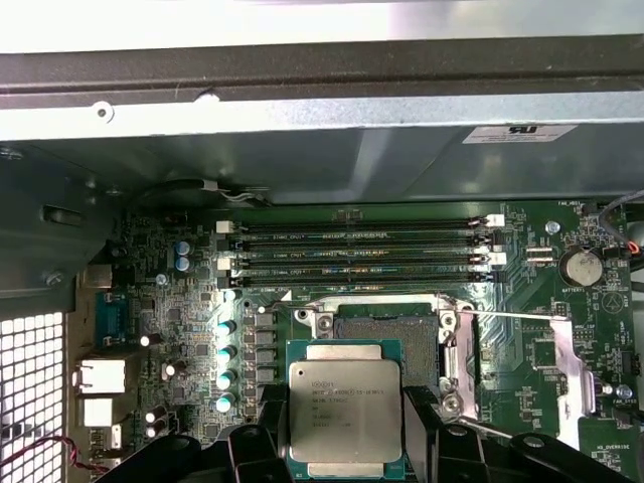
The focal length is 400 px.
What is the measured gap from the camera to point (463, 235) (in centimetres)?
22.8

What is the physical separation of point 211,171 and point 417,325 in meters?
0.138

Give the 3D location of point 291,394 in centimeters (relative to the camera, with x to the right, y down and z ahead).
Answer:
(-1.2, 5.6, 15.1)

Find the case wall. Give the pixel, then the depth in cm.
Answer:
(303,165), 16.1 cm

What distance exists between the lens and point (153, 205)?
21.8 cm

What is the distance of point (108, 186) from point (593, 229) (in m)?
0.259

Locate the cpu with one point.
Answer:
(345,419)

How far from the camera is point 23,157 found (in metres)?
0.126

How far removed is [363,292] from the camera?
9.01 inches

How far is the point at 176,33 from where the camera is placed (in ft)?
0.836

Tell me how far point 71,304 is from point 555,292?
10.39 inches

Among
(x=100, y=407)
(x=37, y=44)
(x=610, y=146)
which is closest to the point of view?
(x=610, y=146)

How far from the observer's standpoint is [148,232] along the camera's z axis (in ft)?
0.770

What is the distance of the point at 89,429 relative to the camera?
210 mm

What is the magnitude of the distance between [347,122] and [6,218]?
0.384 ft

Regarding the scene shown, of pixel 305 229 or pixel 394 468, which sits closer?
pixel 394 468

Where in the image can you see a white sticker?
[518,134]

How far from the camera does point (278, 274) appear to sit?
9.07 inches

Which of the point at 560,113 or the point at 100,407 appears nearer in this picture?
the point at 560,113

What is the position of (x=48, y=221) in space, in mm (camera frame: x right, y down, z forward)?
(-102, -9, 147)
